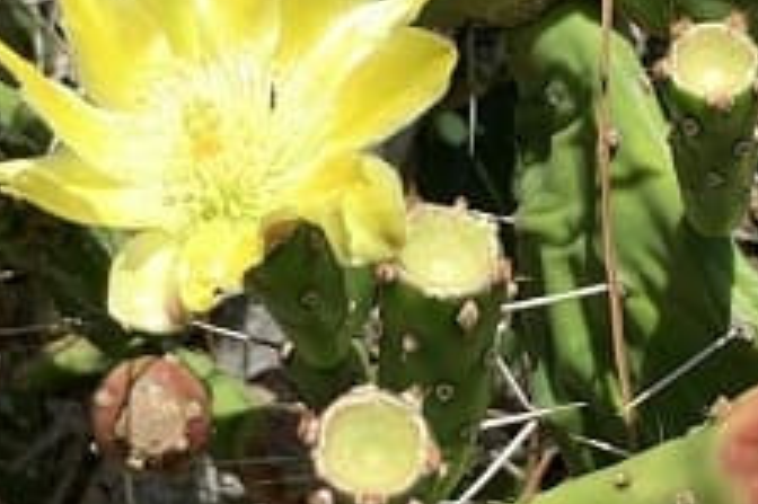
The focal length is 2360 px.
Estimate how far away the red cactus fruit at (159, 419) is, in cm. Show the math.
Opposite edges: (90, 411), (212, 411)
Real span ≈ 2.2 cm
Span in the image = 212 - 90 = 122 px
Depth = focal length * real span / span in the image = 2360 * 2.2 / 122 = 42.6 cm
